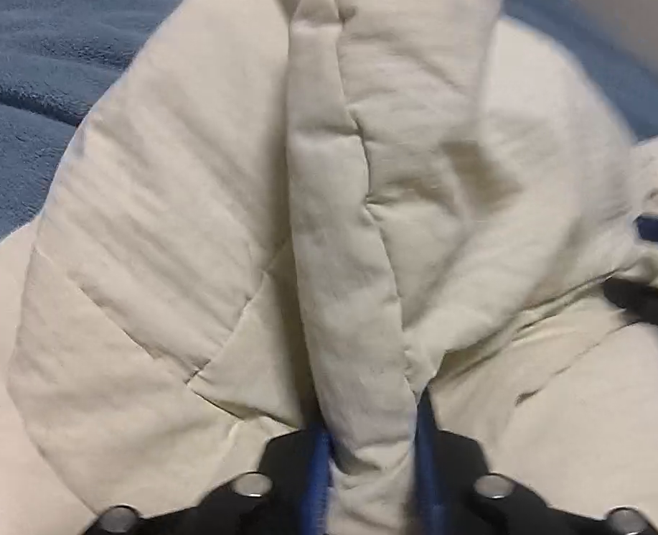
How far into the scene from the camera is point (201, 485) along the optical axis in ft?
0.33

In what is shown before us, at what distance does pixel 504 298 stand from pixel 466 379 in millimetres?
30

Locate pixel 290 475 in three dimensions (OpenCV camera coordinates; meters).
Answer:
(-0.009, 0.042, 0.083)

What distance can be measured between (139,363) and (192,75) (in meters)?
0.08

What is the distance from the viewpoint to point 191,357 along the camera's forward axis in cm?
11.0

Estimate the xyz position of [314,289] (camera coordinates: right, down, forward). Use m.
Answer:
(-0.003, 0.005, 0.098)

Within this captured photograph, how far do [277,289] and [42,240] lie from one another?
74 mm

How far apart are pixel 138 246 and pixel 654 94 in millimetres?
527

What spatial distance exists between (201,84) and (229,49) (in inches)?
0.54

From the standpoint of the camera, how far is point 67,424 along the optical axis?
97 millimetres

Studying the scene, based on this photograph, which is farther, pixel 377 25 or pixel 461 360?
pixel 461 360

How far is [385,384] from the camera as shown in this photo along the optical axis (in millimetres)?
97

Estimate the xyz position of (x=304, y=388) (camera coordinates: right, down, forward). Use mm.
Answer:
(-7, 32, 113)

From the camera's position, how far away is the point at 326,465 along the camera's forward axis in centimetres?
9.4

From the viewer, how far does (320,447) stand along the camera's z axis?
9.5cm

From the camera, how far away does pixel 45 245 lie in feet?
0.36

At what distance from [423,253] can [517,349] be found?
6.0 centimetres

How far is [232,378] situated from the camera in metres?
0.11

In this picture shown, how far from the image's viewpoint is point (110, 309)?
10.8cm

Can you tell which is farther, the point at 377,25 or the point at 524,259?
the point at 524,259
